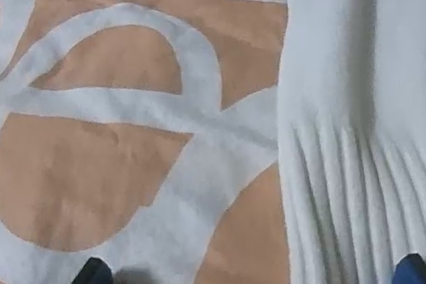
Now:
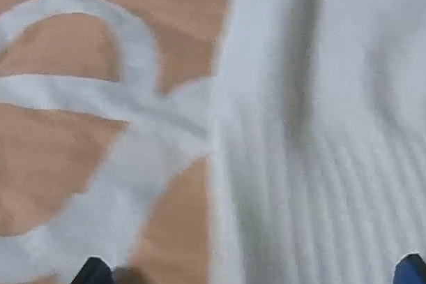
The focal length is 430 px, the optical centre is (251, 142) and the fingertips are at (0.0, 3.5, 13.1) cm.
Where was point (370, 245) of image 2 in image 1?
out of view
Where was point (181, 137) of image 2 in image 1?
[248, 148]
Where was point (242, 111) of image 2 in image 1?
[309, 119]
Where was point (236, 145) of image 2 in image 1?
[306, 154]
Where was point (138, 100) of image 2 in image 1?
[201, 111]
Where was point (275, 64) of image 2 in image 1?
[337, 71]
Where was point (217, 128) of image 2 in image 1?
[285, 137]
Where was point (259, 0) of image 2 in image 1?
[315, 8]
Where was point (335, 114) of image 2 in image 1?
[399, 120]
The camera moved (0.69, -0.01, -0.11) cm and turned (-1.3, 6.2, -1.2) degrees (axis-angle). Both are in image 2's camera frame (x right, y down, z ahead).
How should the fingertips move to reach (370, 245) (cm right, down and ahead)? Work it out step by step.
Same point in image 1: out of view, so can't triangulate
Depth by eye ≈ 12.6 cm
Right of the camera ≈ 3.7 cm
Down from the camera ≈ 3.1 cm
Offset = (right, down, depth) - fingertips = (3.7, 3.1, 12.6) - (0.0, 3.5, 13.1) = (3.7, -0.4, -0.5) cm
Would closing now pinch that exact spot? maybe
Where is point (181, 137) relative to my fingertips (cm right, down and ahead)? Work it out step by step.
Same point in image 1: (248, 148)
Lens distortion: too large to triangulate
Depth by eye ≈ 15.0 cm
Right of the camera = (x - centre x) · depth / focal length = (181 - 251) · 15.0 / 430 = -2.4 cm
Down from the camera = (y - centre y) · depth / focal length = (137 - 142) · 15.0 / 430 = -0.2 cm
Offset = (right, down, depth) - fingertips = (-2.4, -0.2, 15.0) - (0.0, 3.5, 13.1) = (-2.4, -3.7, 1.9) cm
Would closing now pinch that exact spot? no
